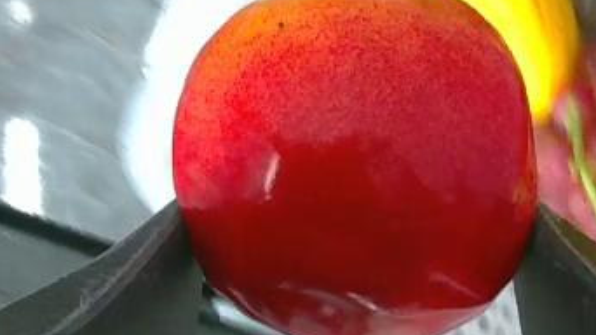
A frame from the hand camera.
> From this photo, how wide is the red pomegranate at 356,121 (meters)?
0.070 meters.
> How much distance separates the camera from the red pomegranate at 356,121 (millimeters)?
111 millimeters.
